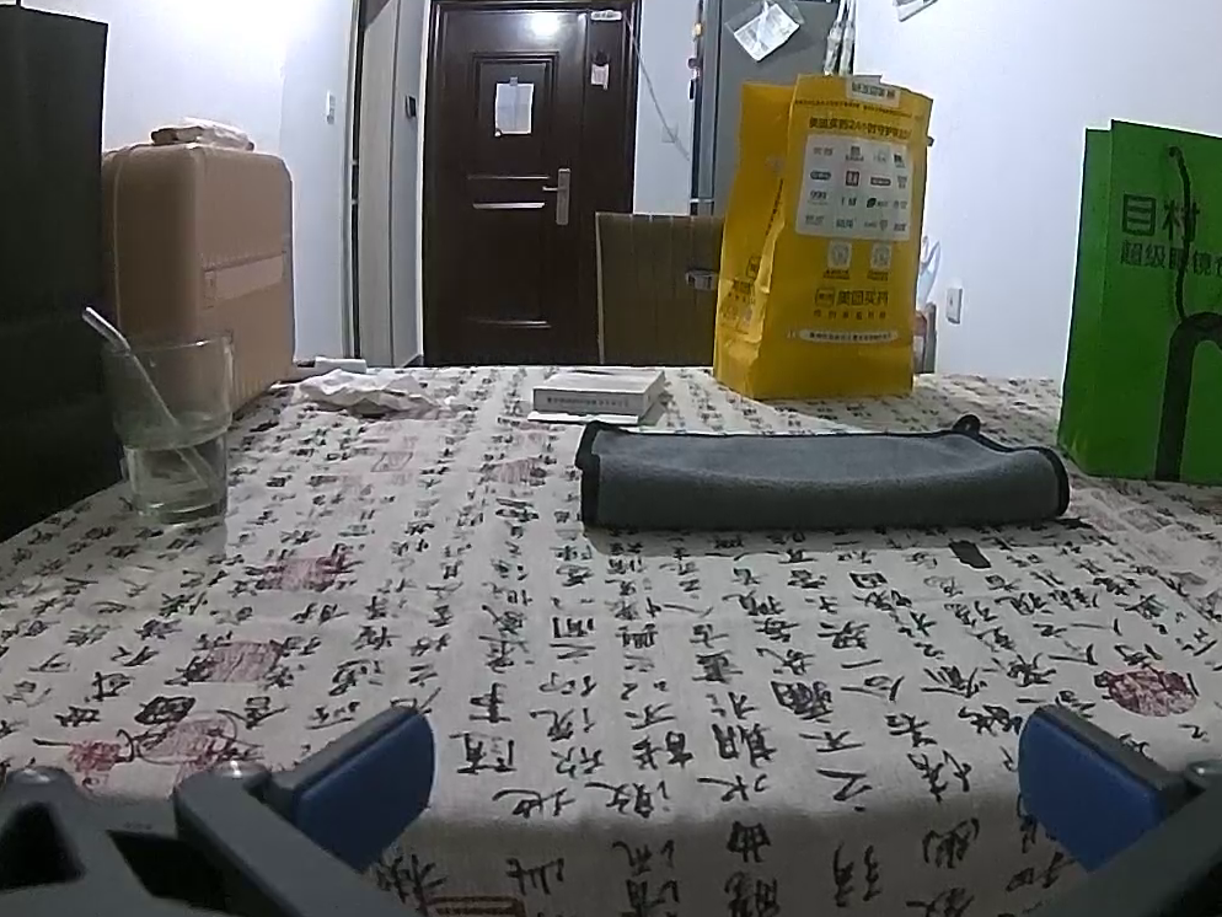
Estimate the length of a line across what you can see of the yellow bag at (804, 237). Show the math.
True size ≈ 19.3 cm
Edge pixels: (724, 232), (919, 245)
Size in pixels = sqrt((919 - 724)^2 + (245 - 232)^2) = 195 px
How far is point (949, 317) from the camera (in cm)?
230.3
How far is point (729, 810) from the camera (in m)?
0.27
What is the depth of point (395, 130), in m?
4.22
